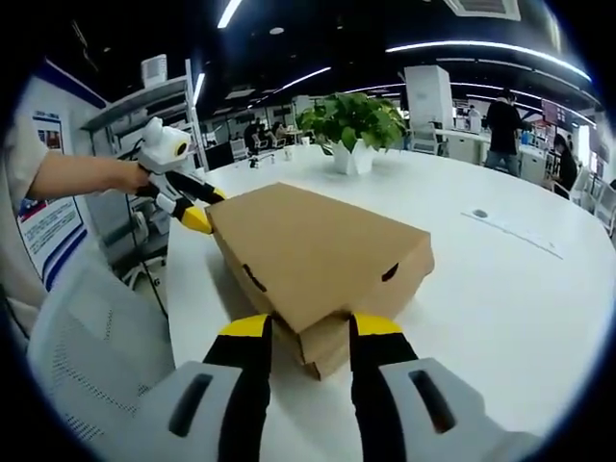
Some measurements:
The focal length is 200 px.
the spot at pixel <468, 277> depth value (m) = 0.213
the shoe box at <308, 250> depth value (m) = 0.158
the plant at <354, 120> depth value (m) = 0.554
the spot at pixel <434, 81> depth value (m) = 3.368
